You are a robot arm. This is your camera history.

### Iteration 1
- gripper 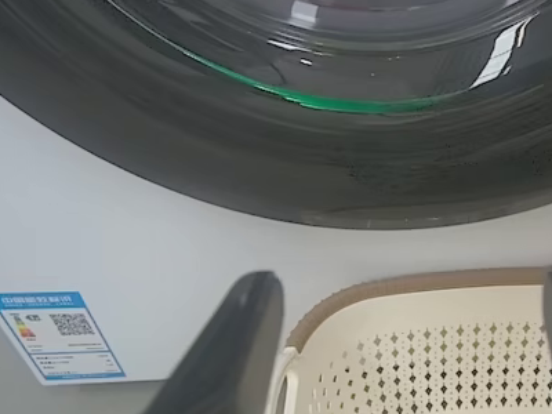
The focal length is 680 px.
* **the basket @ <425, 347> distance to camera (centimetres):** 50.9
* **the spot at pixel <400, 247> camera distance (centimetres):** 46.8

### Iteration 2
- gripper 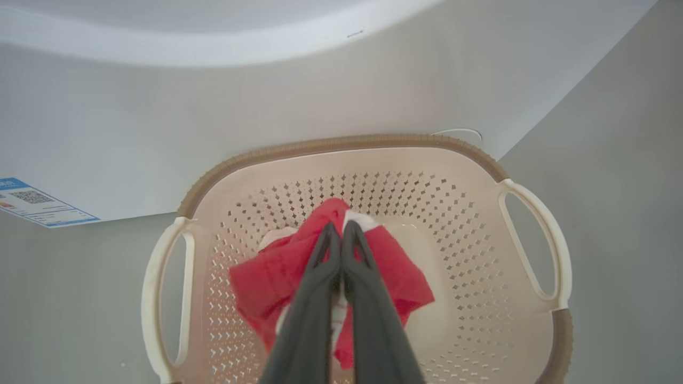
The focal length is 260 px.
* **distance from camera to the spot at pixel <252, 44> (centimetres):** 16.6
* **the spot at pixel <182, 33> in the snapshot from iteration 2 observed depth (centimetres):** 15.5
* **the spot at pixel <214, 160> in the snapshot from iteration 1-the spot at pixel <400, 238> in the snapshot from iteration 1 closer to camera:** spot at pixel <214, 160> in the snapshot from iteration 1

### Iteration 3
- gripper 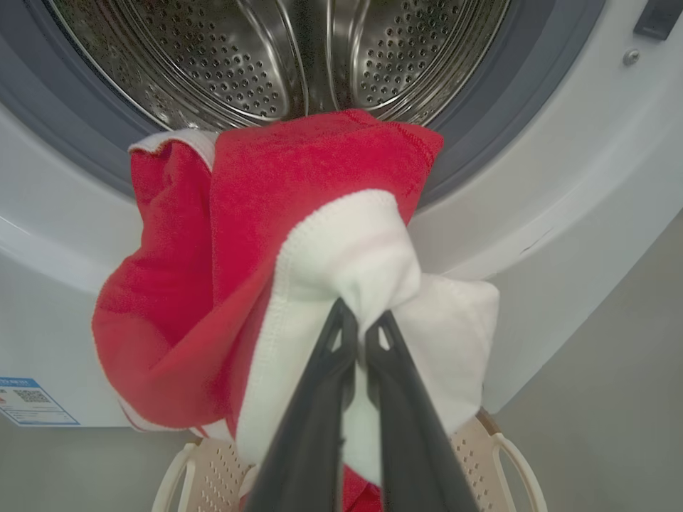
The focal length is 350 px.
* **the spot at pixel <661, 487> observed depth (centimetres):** 43.4
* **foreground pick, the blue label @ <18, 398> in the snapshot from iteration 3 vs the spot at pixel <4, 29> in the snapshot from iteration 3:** spot at pixel <4, 29> in the snapshot from iteration 3
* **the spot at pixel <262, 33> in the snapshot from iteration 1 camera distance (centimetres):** 37.5
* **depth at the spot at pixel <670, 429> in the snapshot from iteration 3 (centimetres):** 49.6
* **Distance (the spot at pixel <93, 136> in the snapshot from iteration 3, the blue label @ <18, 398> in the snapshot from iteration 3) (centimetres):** 31.3
